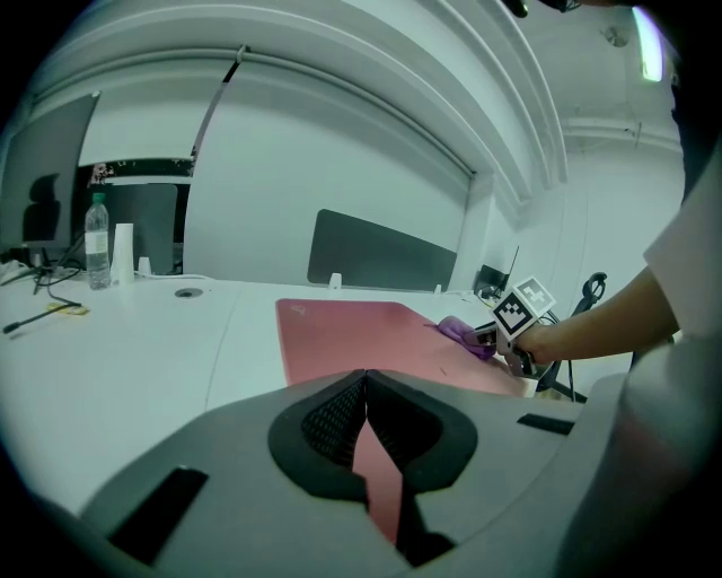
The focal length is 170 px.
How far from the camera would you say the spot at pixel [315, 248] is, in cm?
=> 50.6
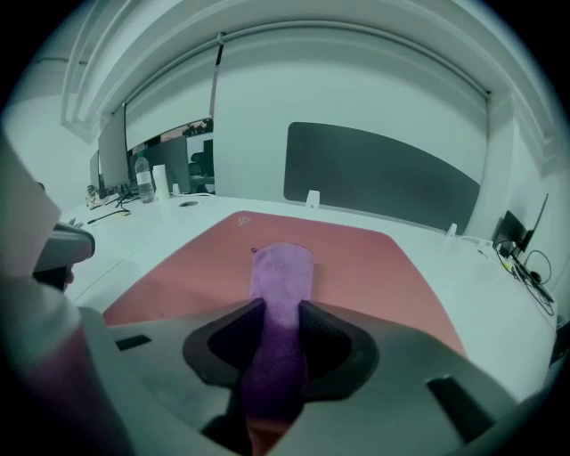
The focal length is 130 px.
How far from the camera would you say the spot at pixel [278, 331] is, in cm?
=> 9.2
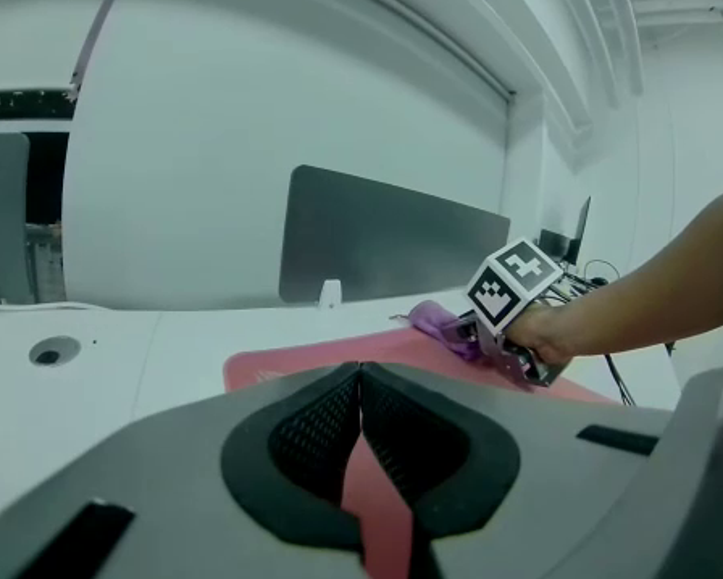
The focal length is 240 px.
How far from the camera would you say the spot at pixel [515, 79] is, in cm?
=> 86.7
